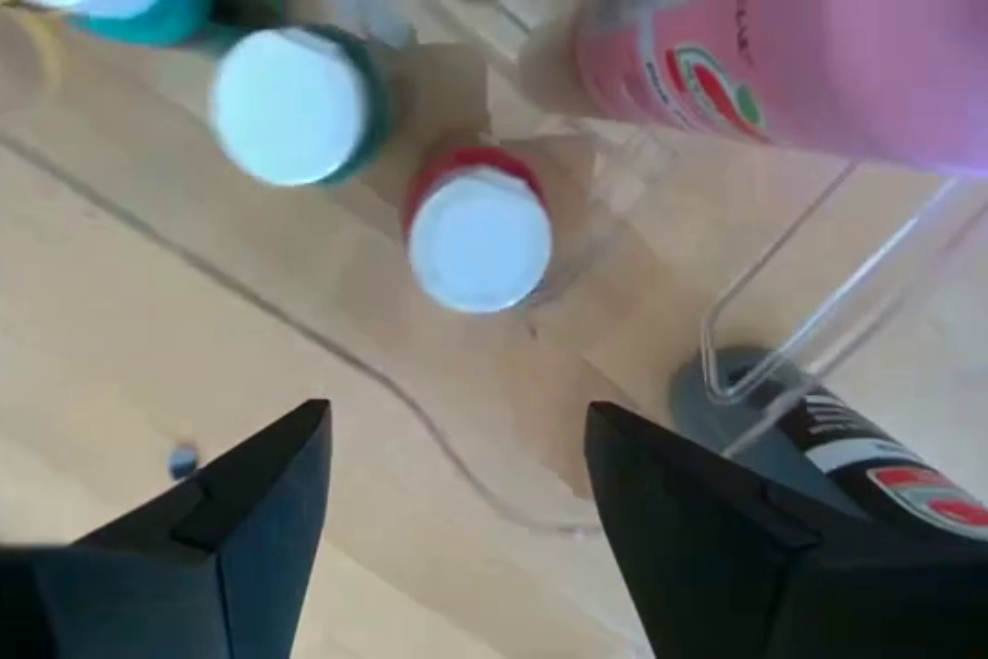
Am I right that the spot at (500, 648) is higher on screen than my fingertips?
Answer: No.
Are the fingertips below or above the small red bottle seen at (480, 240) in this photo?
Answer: Below.
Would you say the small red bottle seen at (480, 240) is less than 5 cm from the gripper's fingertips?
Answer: Yes.
